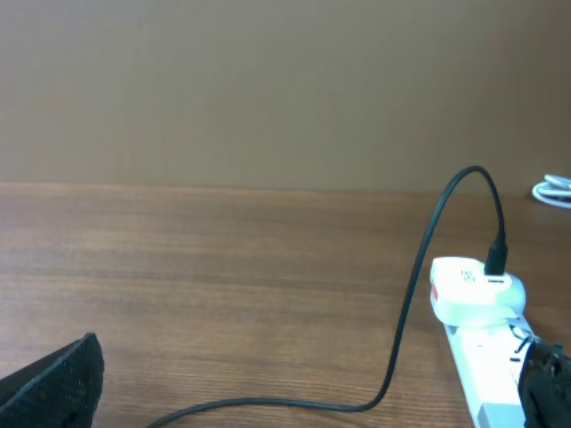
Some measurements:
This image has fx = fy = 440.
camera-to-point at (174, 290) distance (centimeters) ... 42.9
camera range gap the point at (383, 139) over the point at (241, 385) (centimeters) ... 27.8
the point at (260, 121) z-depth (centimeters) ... 60.4
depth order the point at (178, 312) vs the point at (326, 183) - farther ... point at (326, 183)
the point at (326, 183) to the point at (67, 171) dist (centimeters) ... 38.8
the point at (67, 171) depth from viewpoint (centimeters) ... 66.7
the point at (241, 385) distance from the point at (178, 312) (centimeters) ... 10.6
